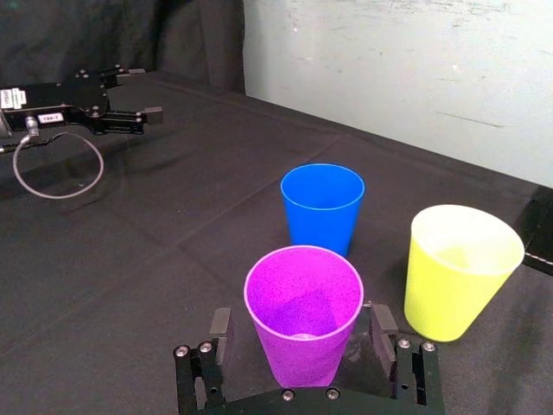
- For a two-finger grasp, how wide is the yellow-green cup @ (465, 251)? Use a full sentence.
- The width across the yellow-green cup @ (465, 251) works out to 58 mm.
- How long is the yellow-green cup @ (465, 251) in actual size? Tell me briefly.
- Lengthwise, the yellow-green cup @ (465, 251) comes in at around 91 mm.
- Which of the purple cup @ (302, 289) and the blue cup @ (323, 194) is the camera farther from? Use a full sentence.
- Depth comparison of the purple cup @ (302, 289) and the blue cup @ (323, 194): the farther is the blue cup.
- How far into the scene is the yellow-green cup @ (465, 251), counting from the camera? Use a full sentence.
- Seen from the camera, the yellow-green cup @ (465, 251) lies at a depth of 240 mm.
